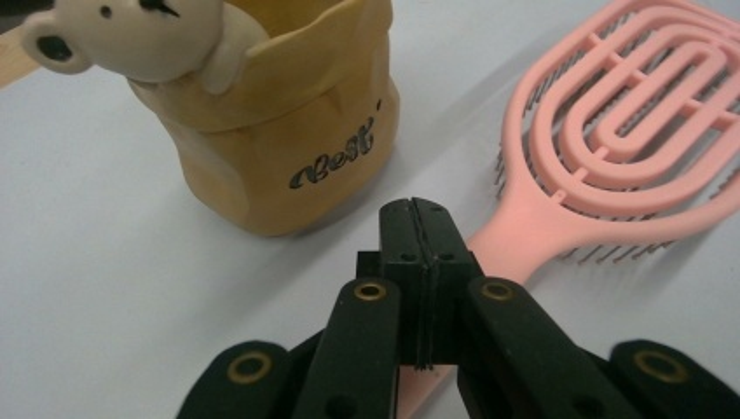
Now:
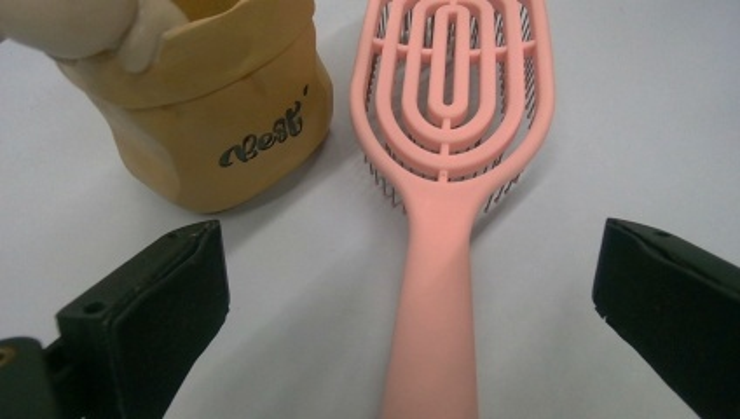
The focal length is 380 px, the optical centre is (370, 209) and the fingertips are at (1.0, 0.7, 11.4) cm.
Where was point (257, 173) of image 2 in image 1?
[325, 194]
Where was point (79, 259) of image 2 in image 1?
[144, 283]
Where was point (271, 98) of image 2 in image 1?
[346, 115]
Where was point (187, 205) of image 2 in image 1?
[253, 228]
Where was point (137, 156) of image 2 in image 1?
[204, 179]
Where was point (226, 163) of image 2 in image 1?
[296, 185]
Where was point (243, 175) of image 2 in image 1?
[311, 197]
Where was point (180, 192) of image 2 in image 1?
[247, 216]
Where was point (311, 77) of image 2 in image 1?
[384, 91]
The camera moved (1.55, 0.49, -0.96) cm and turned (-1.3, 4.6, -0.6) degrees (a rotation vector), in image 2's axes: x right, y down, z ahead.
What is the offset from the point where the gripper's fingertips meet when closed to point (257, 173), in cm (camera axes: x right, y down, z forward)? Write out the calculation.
In image 1: (325, 194)
Lens distortion: small
Without the rotation = (325, 194) rotated by (1.3, -4.6, 0.6) degrees = (294, 184)
Parallax in x = 294 − 257 = 37 px
Pixels from centre = 294 − 370 = -76 px
Depth = (focal length × move right − pixels from centre × move ahead) ÷ parallax = (380 × 1.55 − (-76) × (-0.96)) ÷ 37 = (589 − 72.96) ÷ 37 = 516.04 ÷ 37 = 13.9 cm
Right of the camera = (x − centre x) × depth ÷ focal length = (257 − 370) × 13.9 ÷ 380 = -4.1 cm
Down from the camera = (y − centre y) × depth ÷ focal length = (173 − 209) × 13.9 ÷ 380 = -1.3 cm
From the fingertips = (right, down, depth) − fingertips = (-4.1, -1.3, 13.9) − (1.0, 0.7, 11.4) = (-5.1, -2.0, 2.5) cm
Between the fingers? no
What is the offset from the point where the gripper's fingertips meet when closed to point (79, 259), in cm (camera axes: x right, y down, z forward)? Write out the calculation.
In image 1: (144, 283)
Lens distortion: small
Without the rotation = (144, 283) rotated by (1.3, -4.6, 0.6) degrees = (101, 275)
Parallax in x = 101 − 79 = 22 px
Pixels from centre = 101 − 370 = -269 px
Depth = (focal length × move right − pixels from centre × move ahead) ÷ parallax = (380 × 1.55 − (-269) × (-0.96)) ÷ 22 = (589 − 258.24) ÷ 22 = 330.76 ÷ 22 = 15.0 cm
Right of the camera = (x − centre x) × depth ÷ focal length = (79 − 370) × 15.0 ÷ 380 = -11.5 cm
Down from the camera = (y − centre y) × depth ÷ focal length = (259 − 209) × 15.0 ÷ 380 = 2.0 cm
From the fingertips = (right, down, depth) − fingertips = (-11.5, 2.0, 15.0) − (1.0, 0.7, 11.4) = (-12.5, 1.3, 3.6) cm
Between the fingers? no
